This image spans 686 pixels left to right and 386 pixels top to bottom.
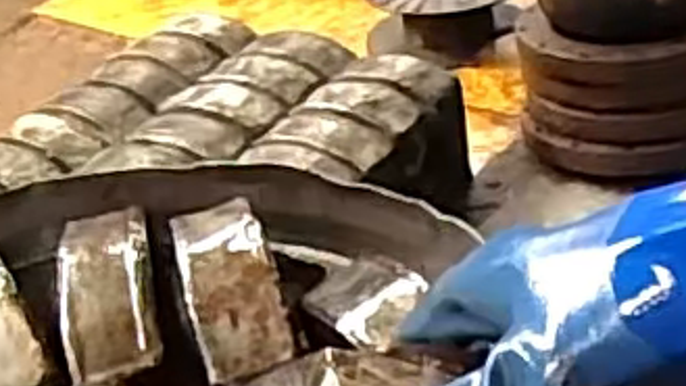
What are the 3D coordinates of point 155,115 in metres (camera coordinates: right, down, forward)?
(-0.219, -0.090, 1.394)

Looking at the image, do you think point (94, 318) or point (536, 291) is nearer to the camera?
point (536, 291)

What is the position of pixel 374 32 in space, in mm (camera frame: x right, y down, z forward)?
(46, -239, 1776)

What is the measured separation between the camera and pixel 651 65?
4.376ft

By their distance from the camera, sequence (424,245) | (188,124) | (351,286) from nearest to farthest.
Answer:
1. (351,286)
2. (424,245)
3. (188,124)

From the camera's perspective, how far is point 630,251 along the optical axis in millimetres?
388

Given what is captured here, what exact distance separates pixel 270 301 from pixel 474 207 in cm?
69.3

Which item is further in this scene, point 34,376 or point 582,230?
point 34,376

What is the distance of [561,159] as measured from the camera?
1378 millimetres

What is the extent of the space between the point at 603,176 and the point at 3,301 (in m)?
0.803

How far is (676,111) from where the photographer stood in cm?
134.7

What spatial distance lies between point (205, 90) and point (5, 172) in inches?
9.71

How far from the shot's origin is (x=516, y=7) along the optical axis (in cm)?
173.9

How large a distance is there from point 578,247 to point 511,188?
100.2cm

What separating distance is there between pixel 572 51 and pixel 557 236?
947 mm

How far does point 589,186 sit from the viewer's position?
54.05 inches

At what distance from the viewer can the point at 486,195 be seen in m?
1.398

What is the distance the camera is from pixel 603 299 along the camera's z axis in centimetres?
39.1

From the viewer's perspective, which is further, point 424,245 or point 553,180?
point 553,180

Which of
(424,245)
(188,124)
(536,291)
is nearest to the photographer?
(536,291)

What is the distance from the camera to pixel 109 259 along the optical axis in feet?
2.572

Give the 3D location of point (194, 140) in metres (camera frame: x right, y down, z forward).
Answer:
(-0.165, -0.058, 1.333)

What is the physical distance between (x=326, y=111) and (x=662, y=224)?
960 millimetres
